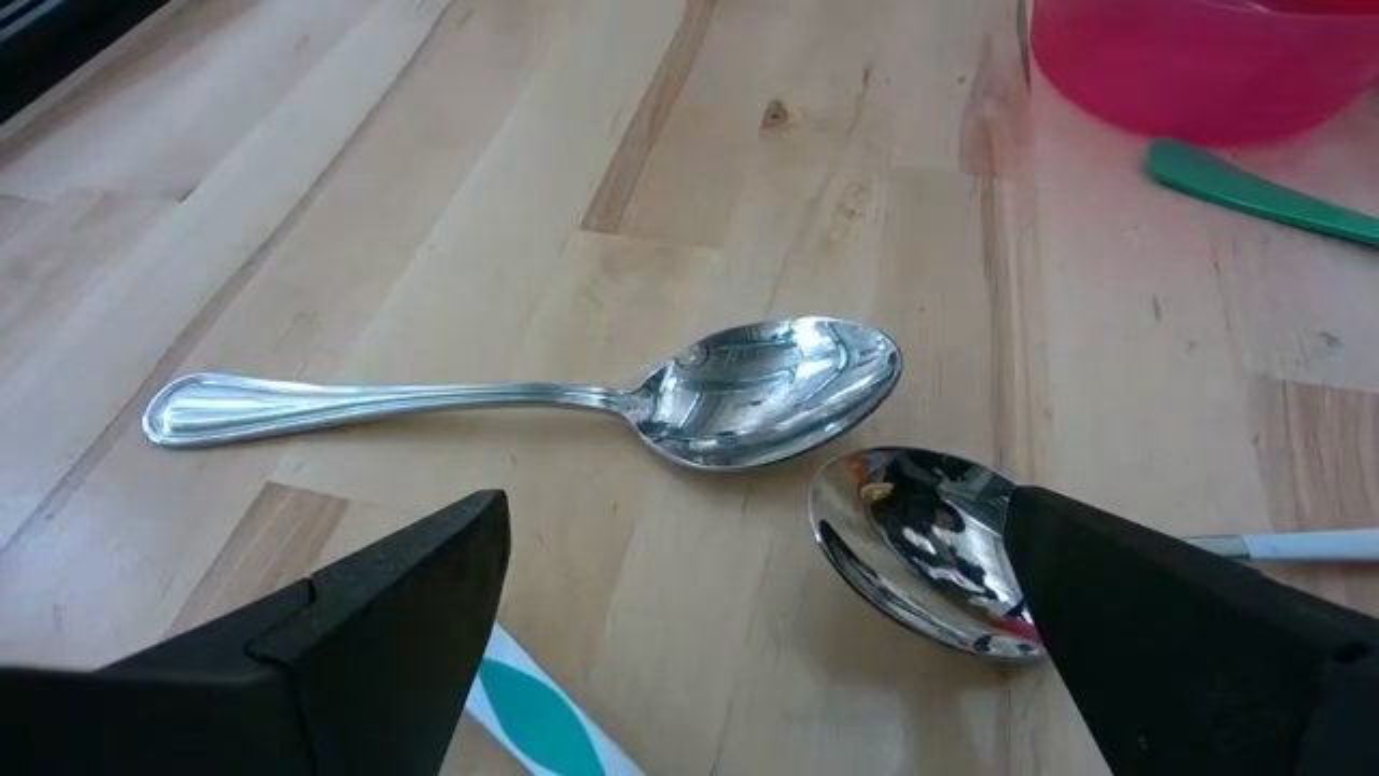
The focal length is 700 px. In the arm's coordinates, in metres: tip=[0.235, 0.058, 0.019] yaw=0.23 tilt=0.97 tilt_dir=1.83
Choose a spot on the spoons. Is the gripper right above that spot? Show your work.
Spoons: pixel (916, 565)
Going straight down, the gripper lands at: (754, 599)
Error right in the picture ≈ 0.029 m
Error up in the picture ≈ 0.000 m
Picture right, in the arm's axes = (cos(yaw), sin(yaw)) = (cos(0.23), sin(0.23)) = (0.974, 0.228)
Picture up, in the arm's axes = (-sin(yaw), cos(yaw)) = (-0.228, 0.974)
Move = error right × picture right + error up × picture up = 0.029 × (0.974, 0.228) + 0.000 × (-0.228, 0.974) = (0.028, 0.007) m
Target = tip + move = (0.235, 0.058) + (0.028, 0.007) = (0.263, 0.065) m
Length of the move = √(0.028² + 0.007²) = 0.029 m
Lined up (within 0.02 m)? 0.029 ≥ 0.02, so no
